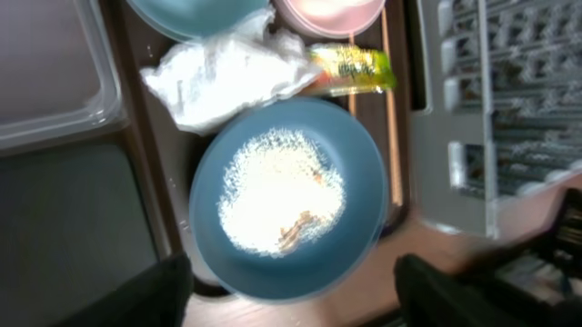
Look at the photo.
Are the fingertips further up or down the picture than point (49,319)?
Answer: up
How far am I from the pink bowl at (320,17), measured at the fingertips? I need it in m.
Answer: ~0.249m
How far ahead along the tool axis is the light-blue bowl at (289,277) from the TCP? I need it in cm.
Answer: ~16.3cm
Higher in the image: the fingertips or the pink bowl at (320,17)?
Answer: the pink bowl at (320,17)
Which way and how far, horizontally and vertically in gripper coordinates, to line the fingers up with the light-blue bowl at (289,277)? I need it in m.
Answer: left by 0.004m and down by 0.180m
